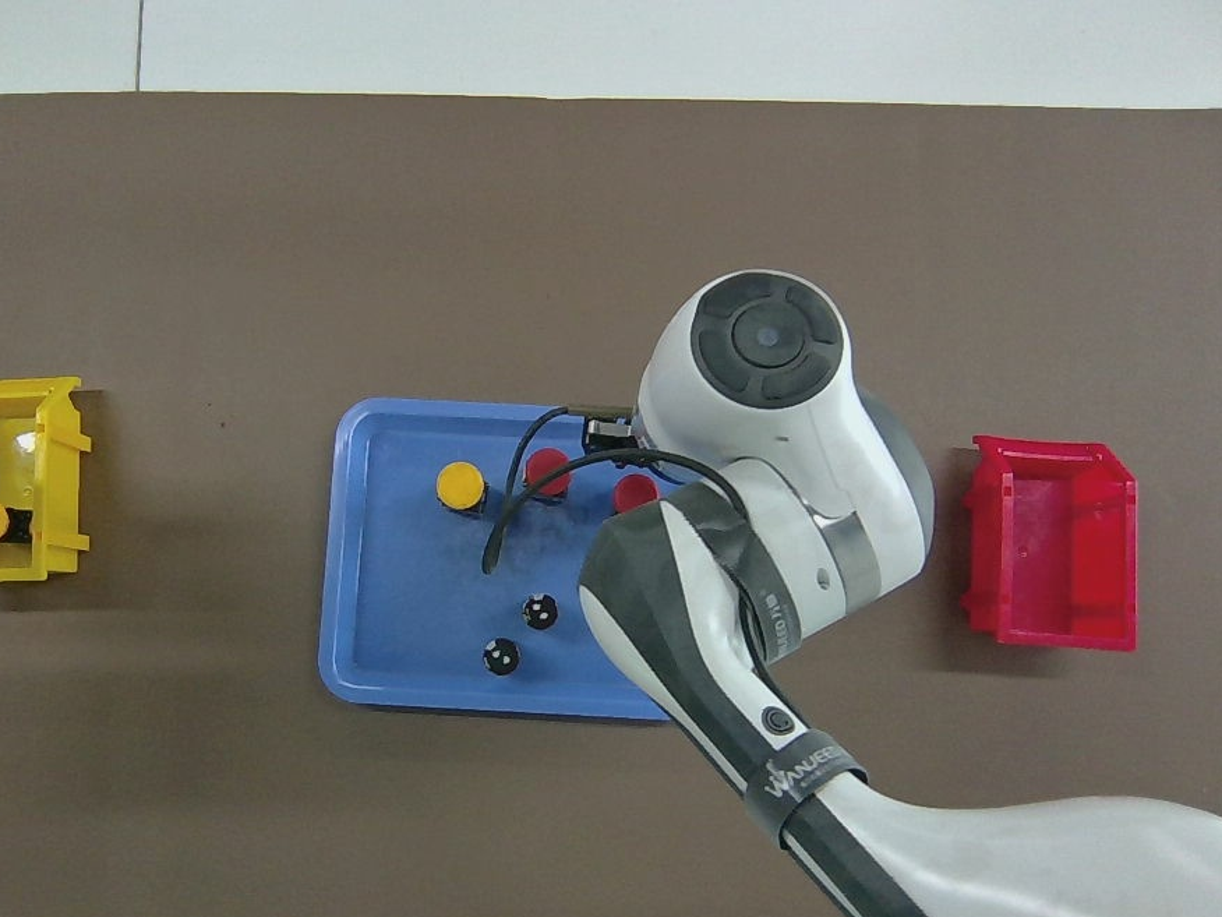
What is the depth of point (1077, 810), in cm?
36.7
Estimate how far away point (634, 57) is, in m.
0.91
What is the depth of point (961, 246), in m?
0.88
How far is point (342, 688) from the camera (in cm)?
81.7
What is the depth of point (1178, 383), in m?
0.88
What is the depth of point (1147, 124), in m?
0.90
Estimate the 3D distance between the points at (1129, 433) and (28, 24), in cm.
109.2
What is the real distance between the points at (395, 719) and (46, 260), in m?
0.53
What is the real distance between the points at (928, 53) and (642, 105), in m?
0.28
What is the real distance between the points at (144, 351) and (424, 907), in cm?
55.3
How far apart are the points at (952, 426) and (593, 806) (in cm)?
46.6
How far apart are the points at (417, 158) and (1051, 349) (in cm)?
60.8
